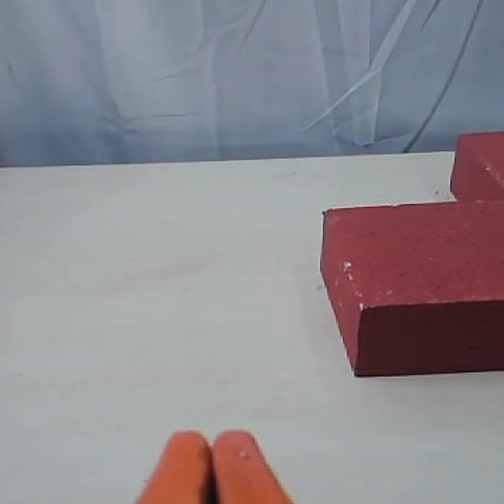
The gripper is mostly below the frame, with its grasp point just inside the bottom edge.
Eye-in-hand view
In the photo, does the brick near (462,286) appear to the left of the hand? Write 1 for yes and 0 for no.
0

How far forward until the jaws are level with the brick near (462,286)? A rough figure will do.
26 cm

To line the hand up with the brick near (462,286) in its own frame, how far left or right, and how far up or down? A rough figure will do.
14 cm right / 5 cm down

